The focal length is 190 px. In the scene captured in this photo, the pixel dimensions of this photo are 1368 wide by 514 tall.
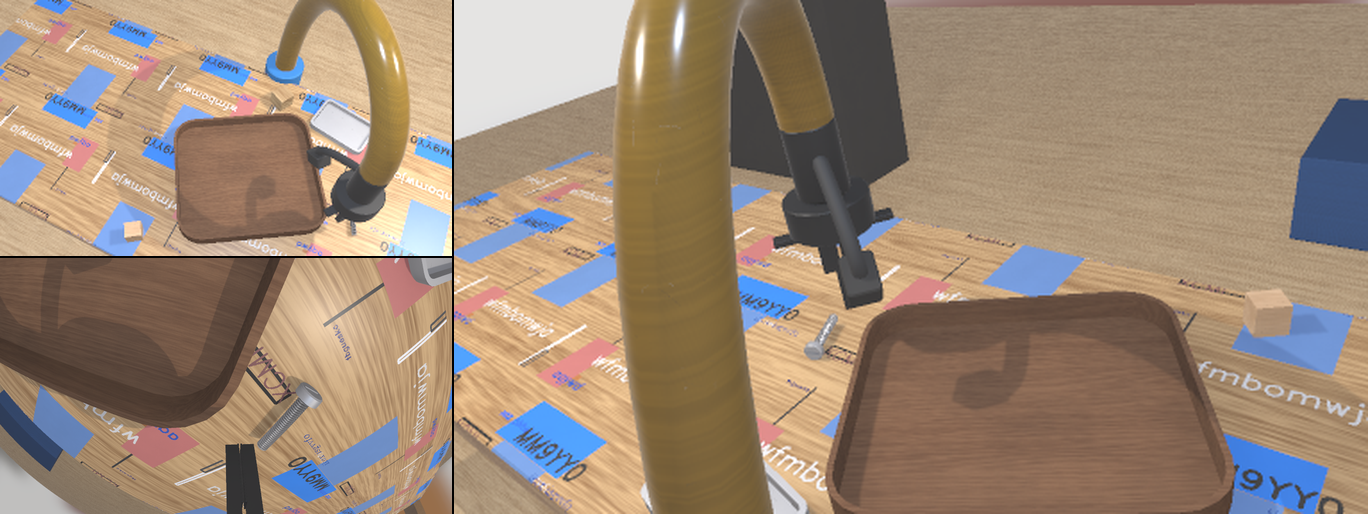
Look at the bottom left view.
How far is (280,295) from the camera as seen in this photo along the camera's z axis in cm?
9.6

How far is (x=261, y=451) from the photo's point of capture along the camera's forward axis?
0.545 feet

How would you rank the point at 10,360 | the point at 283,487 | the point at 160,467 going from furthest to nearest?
the point at 283,487
the point at 160,467
the point at 10,360

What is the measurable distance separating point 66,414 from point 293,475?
25.1cm

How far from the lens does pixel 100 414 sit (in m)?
0.147

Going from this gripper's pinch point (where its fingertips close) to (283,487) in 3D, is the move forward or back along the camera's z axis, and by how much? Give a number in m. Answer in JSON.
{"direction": "forward", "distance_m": 0.100}

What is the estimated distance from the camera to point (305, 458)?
17.4 centimetres

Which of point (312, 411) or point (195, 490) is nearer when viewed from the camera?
point (312, 411)

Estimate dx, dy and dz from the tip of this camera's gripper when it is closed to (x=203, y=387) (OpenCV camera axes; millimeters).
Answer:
(-23, -35, 19)

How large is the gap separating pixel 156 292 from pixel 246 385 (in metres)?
0.080

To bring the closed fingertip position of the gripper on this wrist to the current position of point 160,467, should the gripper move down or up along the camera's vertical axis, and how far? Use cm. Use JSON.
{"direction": "down", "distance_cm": 5.1}

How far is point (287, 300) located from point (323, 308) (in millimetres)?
23

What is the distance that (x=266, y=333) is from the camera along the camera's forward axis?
4.28 inches

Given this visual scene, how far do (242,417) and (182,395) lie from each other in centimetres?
4.7

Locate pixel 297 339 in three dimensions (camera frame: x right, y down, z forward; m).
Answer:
(0.043, -0.028, 0.110)

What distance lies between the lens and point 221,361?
116mm

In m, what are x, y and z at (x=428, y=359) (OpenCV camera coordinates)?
(0.189, -0.025, 0.109)

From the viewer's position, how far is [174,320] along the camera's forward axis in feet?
0.336

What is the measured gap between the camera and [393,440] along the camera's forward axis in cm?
16.7

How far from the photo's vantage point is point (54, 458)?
0.988 m

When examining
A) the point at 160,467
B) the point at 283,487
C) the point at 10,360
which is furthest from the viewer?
the point at 283,487

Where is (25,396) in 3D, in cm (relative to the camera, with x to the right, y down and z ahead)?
(-23.5, 1.2, 14.1)

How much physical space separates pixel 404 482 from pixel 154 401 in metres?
0.494

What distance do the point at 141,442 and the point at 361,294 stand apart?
20.8cm

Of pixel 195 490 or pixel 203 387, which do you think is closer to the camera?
pixel 203 387

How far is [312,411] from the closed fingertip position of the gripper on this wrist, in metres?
0.071

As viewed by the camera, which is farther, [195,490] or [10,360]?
[195,490]
